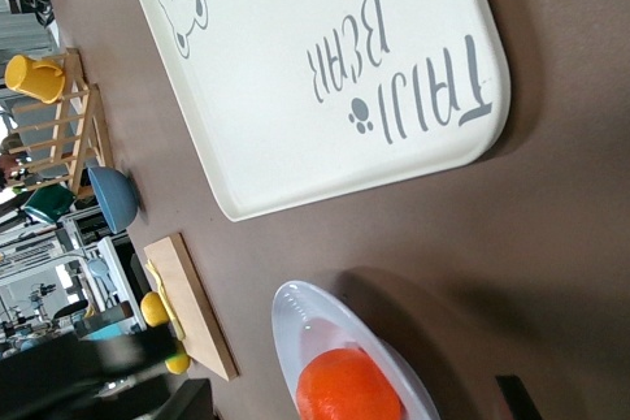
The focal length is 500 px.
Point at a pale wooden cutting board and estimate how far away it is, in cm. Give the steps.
Pixel: (207, 347)
Opposite edges: (162, 240), (218, 374)
Apparent span = √((218 − 162)² + (374 − 240)²) = 145 px
Actual span ≈ 23.7 cm
Depth = focal length × actual span ÷ apparent span = 500 × 23.7 ÷ 145 = 81.7 cm
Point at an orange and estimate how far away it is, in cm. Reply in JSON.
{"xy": [348, 402], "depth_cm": 31.6}
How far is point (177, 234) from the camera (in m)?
0.761
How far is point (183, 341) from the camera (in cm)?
101.2
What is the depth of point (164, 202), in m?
0.776
